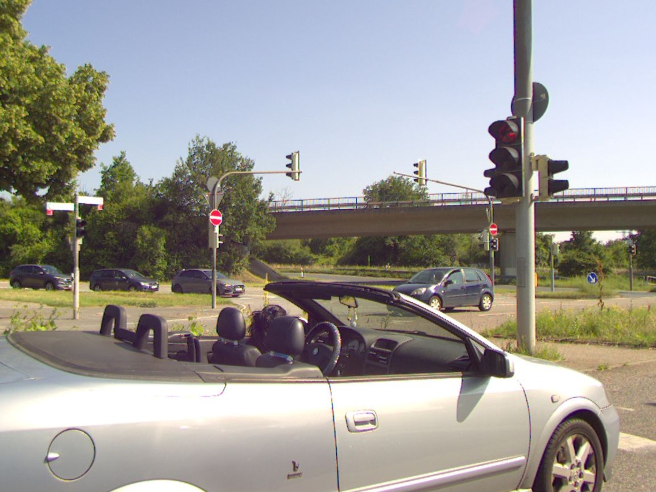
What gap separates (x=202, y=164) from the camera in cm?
4785

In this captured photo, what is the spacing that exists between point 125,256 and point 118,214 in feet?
11.3

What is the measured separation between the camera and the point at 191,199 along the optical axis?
46.4m

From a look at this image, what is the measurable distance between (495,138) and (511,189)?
0.75m

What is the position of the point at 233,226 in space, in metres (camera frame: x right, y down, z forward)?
(-7.68, -1.53, 47.71)

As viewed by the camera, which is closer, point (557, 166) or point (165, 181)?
point (557, 166)

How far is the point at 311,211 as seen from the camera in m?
56.8

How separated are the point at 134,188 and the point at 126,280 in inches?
734

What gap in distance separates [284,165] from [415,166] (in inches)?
332

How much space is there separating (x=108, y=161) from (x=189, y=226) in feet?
33.3

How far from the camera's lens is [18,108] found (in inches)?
659

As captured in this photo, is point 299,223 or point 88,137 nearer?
point 88,137

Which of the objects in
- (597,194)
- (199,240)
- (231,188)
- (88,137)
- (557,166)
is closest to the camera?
(557,166)

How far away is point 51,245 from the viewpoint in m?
48.8

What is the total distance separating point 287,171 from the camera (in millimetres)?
25712

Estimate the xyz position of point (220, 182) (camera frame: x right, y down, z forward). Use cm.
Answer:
(-887, -504, 4825)

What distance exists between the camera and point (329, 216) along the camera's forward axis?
5882 centimetres

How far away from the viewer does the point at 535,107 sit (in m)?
9.47

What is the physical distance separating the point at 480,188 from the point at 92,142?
15252 mm

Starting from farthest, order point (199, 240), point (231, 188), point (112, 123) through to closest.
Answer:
point (199, 240)
point (231, 188)
point (112, 123)

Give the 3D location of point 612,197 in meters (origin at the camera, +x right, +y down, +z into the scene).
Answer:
(23.47, -3.97, 54.85)

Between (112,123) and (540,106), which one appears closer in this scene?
(540,106)

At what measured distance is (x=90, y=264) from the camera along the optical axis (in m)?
47.4
